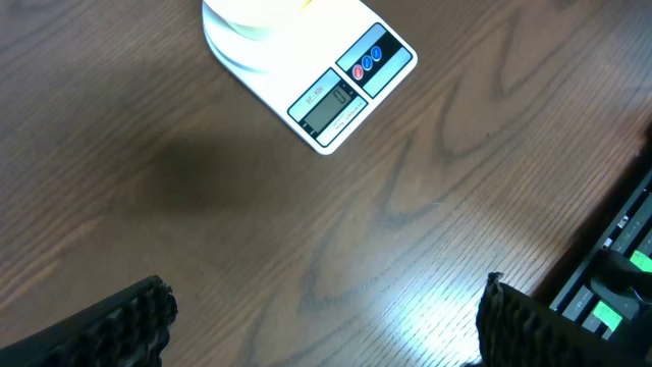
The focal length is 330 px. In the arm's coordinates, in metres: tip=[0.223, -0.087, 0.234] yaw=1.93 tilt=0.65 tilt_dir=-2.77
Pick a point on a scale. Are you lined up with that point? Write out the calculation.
Scale: pixel (324, 67)
Going straight down, the gripper lands at: (328, 263)
Gap right in the image ≈ -0.006 m
Gap up in the image ≈ 0.198 m
Image right, in the arm's axes = (cos(yaw), sin(yaw)) = (cos(1.93), sin(1.93)) = (-0.352, 0.936)
Image up, in the arm's axes = (-sin(yaw), cos(yaw)) = (-0.936, -0.352)
Move = gap right × image right + gap up × image up = -0.006 × (-0.352, 0.936) + 0.198 × (-0.936, -0.352) = (-0.183, -0.075) m
New position = tip + move = (0.223, -0.087) + (-0.183, -0.075) = (0.040, -0.162) m
Distance to move = √((-0.183)² + (-0.075)²) = 0.198 m
Lined up (within 0.02 m)? 0.198 ≥ 0.02, so no
